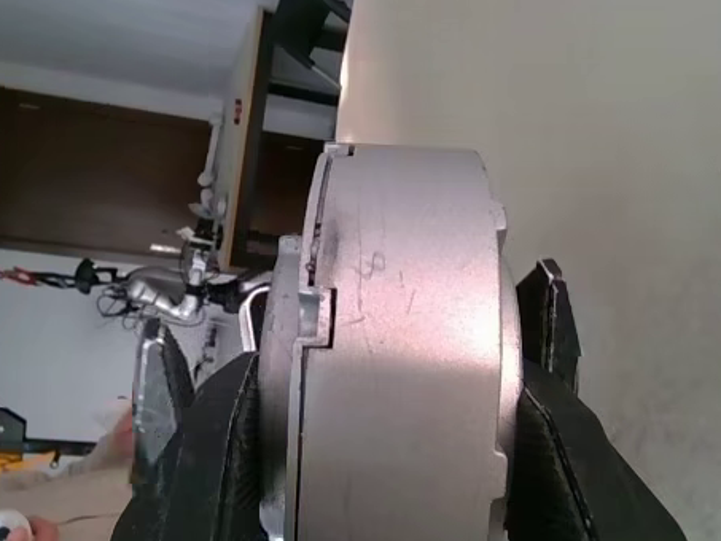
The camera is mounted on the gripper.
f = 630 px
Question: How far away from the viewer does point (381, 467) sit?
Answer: 7.7 centimeters

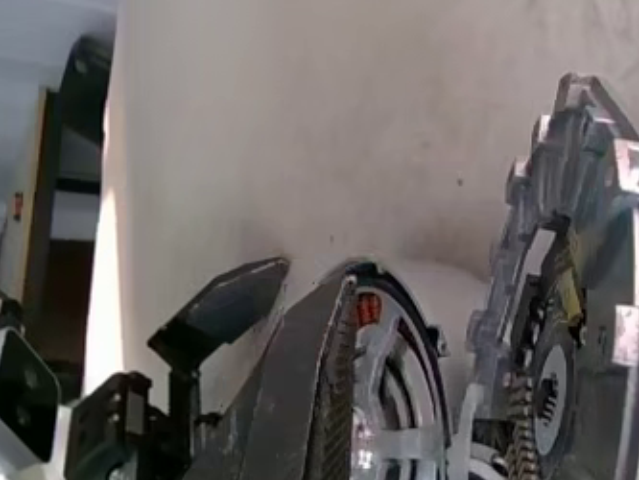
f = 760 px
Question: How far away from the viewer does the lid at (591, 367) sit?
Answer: 7.5 centimeters

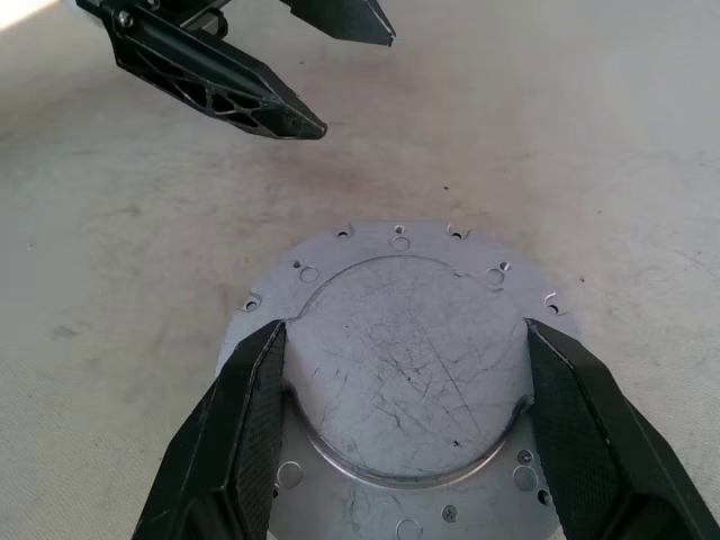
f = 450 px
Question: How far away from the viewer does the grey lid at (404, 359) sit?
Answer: 9.6 centimeters

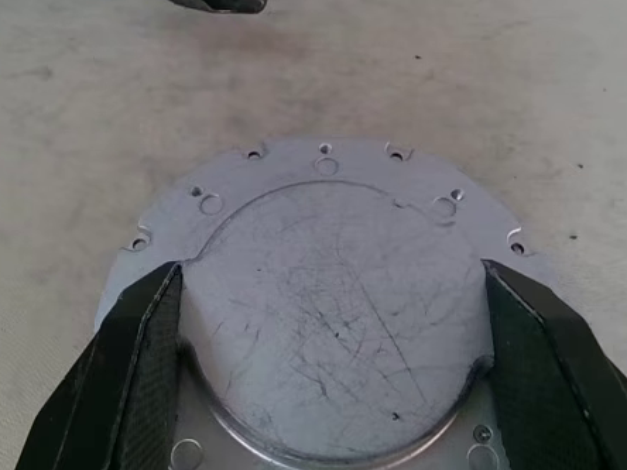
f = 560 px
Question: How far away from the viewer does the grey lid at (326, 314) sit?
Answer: 10.1 centimeters

